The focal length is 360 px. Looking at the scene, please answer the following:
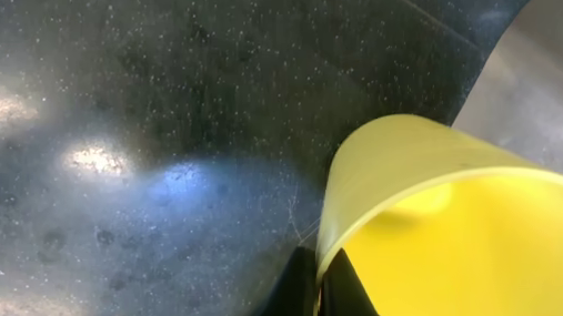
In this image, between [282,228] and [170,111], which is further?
[282,228]

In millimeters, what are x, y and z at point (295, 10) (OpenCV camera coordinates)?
(6, -56, 135)

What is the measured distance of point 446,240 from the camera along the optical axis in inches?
5.43

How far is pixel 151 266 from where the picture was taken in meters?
0.15

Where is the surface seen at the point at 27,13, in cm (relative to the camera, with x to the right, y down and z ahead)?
(-7.9, -4.5, 11.5)

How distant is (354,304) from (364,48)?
0.11 m

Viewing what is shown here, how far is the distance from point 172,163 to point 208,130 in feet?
0.06

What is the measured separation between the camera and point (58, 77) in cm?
12.2

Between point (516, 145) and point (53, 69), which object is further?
point (516, 145)

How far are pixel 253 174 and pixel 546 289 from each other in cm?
10.8

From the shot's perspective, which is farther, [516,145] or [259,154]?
[516,145]

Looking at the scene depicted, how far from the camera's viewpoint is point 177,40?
0.421ft

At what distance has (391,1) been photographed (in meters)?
0.14

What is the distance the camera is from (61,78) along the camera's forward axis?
0.12m

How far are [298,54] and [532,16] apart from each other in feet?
0.39

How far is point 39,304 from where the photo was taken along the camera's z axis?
145 mm

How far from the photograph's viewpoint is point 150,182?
0.464ft
